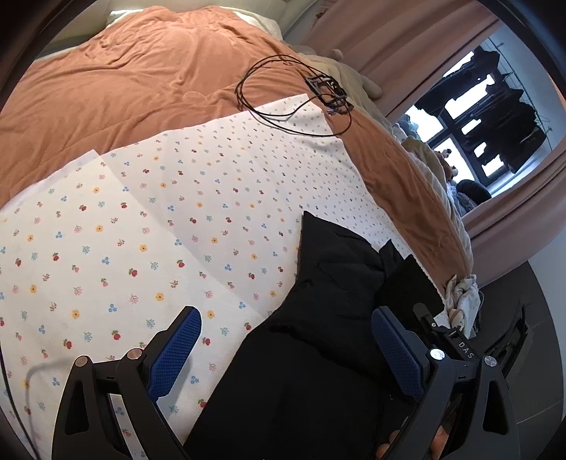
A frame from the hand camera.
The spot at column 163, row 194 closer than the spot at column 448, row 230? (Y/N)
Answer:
Y.
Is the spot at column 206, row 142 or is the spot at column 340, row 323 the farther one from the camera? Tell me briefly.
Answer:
The spot at column 206, row 142, it's more distant.
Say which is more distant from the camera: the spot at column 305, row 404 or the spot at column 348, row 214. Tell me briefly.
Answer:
It would be the spot at column 348, row 214.
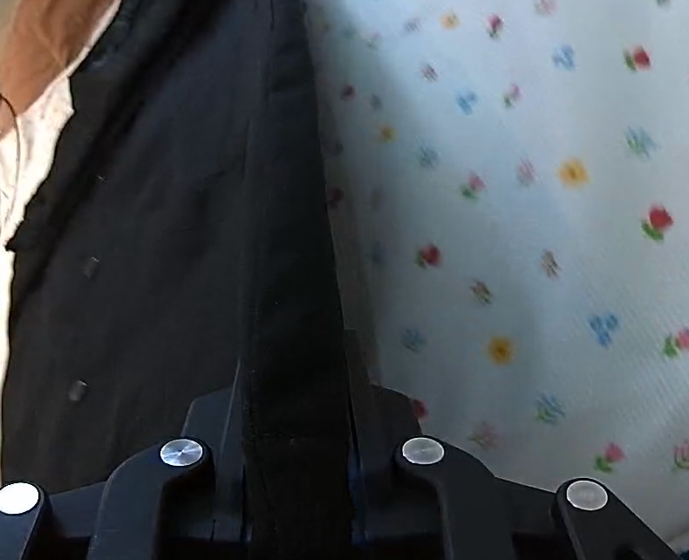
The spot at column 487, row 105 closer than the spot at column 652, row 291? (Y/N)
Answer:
N.
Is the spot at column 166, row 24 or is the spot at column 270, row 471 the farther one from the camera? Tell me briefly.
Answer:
The spot at column 166, row 24, it's more distant.
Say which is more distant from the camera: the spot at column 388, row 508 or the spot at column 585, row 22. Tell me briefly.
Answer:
It would be the spot at column 585, row 22.
